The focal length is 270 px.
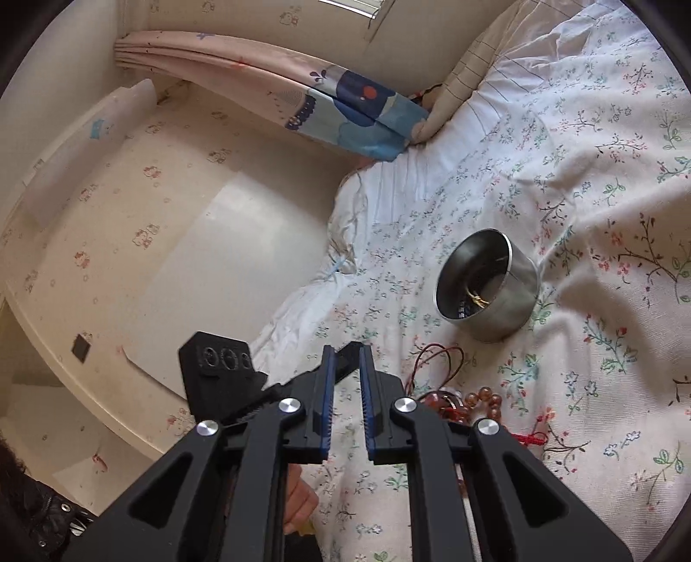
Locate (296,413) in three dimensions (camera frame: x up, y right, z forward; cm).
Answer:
(-3.8, -1.6, 7.5)

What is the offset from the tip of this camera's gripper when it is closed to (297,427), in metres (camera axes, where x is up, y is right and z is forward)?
(-0.006, -0.016, -0.056)

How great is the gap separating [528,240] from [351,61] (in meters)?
1.09

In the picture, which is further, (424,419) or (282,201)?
(282,201)

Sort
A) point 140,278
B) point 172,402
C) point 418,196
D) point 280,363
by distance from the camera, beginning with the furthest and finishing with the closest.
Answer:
point 140,278 > point 172,402 > point 418,196 > point 280,363

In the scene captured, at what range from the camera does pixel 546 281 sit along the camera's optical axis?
0.18 meters

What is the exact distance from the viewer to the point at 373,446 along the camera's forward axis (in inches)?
2.55

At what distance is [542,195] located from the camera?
0.19 metres

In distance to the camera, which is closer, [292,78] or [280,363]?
[280,363]

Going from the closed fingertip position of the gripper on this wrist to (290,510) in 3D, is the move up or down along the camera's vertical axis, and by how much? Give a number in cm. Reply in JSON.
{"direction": "down", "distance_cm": 15.5}

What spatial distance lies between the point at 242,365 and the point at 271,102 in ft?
3.70

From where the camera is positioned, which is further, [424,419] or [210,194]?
[210,194]

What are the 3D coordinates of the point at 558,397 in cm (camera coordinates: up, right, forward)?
(-6.7, 13.3, 11.8)

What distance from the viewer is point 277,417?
0.234 ft

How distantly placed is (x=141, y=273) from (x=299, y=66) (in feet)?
3.37

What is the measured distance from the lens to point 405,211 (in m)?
0.70

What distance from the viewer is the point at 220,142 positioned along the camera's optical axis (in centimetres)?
110.2

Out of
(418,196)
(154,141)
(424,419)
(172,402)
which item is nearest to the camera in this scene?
(424,419)

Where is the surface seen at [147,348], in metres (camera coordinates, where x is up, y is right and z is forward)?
(-0.209, -0.717, 0.738)

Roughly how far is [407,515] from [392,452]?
17.5cm

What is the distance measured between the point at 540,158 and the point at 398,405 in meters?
0.31

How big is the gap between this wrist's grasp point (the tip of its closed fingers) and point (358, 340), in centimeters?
35.1

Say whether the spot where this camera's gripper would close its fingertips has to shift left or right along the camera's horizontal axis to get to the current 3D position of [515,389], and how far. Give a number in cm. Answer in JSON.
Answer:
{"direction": "right", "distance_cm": 12.6}

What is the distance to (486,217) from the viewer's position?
29.6 cm

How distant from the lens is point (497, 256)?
0.779 feet

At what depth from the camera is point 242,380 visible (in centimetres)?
23.6

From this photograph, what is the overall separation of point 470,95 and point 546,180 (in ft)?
2.12
